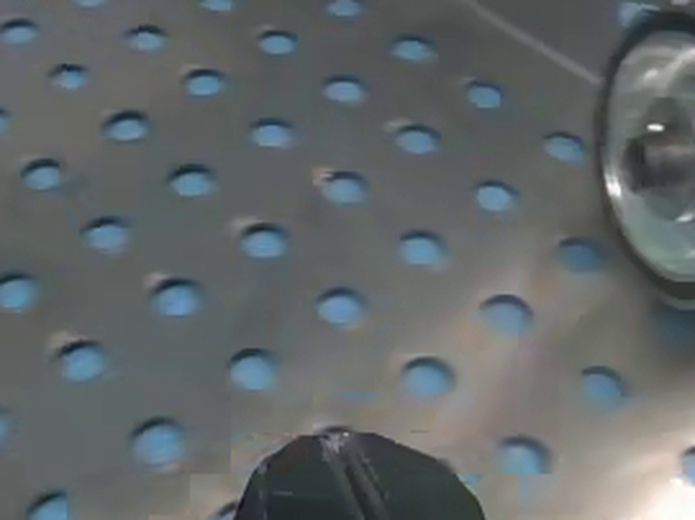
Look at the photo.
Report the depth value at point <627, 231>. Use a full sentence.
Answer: Seen from the camera, point <627, 231> lies at a depth of 15.6 cm.
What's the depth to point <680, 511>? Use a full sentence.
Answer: The estimated depth of point <680, 511> from the camera is 13.0 cm.
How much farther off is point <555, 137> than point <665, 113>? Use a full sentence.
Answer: The difference in camera distance, point <555, 137> minus point <665, 113>, is 2.3 cm.
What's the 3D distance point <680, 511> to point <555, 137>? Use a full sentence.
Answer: The Euclidean distance from point <680, 511> to point <555, 137> measures 6.7 cm.
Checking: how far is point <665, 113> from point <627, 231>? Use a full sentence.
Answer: The direct distance between point <665, 113> and point <627, 231> works out to 1.7 cm.
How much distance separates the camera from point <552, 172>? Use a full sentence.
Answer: The scene depth at point <552, 172> is 16.8 cm.
